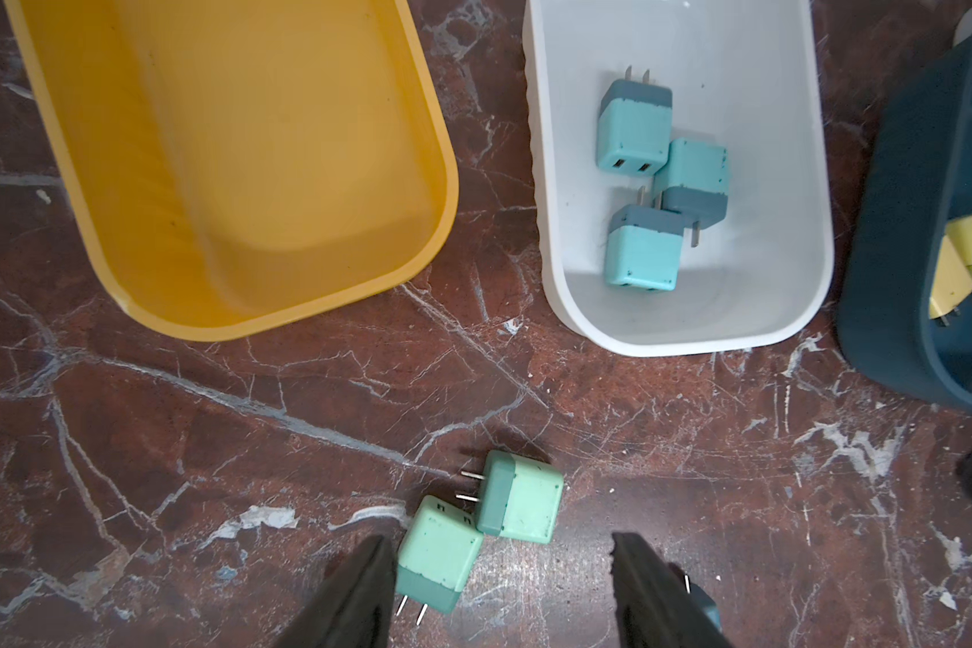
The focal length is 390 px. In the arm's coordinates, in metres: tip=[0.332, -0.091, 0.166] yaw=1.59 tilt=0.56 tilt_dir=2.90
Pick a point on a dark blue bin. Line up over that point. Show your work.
Dark blue bin: at (940, 143)
Spot straight below the gripper: (465, 438)
Offset right in the picture ≈ 0.291 m
Offset up in the picture ≈ 0.168 m
Picture right, in the arm's axes = (cos(yaw), sin(yaw)) = (cos(1.59), sin(1.59)) = (-0.019, 1.000)
Picture up, in the arm's axes = (-sin(yaw), cos(yaw)) = (-1.000, -0.019)
Move = offset right × picture right + offset up × picture up = 0.291 × (-0.019, 1.000) + 0.168 × (-1.000, -0.019) = (-0.174, 0.288) m
Goal = tip + move = (0.332, -0.091) + (-0.174, 0.288) = (0.158, 0.197) m
Length of the move = √((-0.174)² + 0.288²) = 0.336 m
Lined up before the move (within 0.02 m)? 0.336 ≥ 0.02, so no
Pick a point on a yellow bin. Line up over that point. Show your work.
Yellow bin: at (246, 129)
Spot straight below the gripper: (465, 438)
Offset right in the picture ≈ -0.132 m
Offset up in the picture ≈ 0.178 m
Picture right, in the arm's axes = (cos(yaw), sin(yaw)) = (cos(1.59), sin(1.59)) = (-0.019, 1.000)
Picture up, in the arm's axes = (-sin(yaw), cos(yaw)) = (-1.000, -0.019)
Move = offset right × picture right + offset up × picture up = -0.132 × (-0.019, 1.000) + 0.178 × (-1.000, -0.019) = (-0.175, -0.135) m
Goal = tip + move = (0.332, -0.091) + (-0.175, -0.135) = (0.157, -0.226) m
Length of the move = √((-0.175)² + (-0.135)²) = 0.221 m
Lined up before the move (within 0.02 m)? 0.221 ≥ 0.02, so no
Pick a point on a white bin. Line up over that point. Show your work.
White bin: at (727, 48)
Spot straight below the gripper: (465, 438)
Offset right in the picture ≈ 0.181 m
Offset up in the picture ≈ 0.247 m
Picture right, in the arm's axes = (cos(yaw), sin(yaw)) = (cos(1.59), sin(1.59)) = (-0.019, 1.000)
Picture up, in the arm's axes = (-sin(yaw), cos(yaw)) = (-1.000, -0.019)
Move = offset right × picture right + offset up × picture up = 0.181 × (-0.019, 1.000) + 0.247 × (-1.000, -0.019) = (-0.250, 0.176) m
Goal = tip + move = (0.332, -0.091) + (-0.250, 0.176) = (0.082, 0.085) m
Length of the move = √((-0.250)² + 0.176²) = 0.306 m
Lined up before the move (within 0.02 m)? 0.306 ≥ 0.02, so no
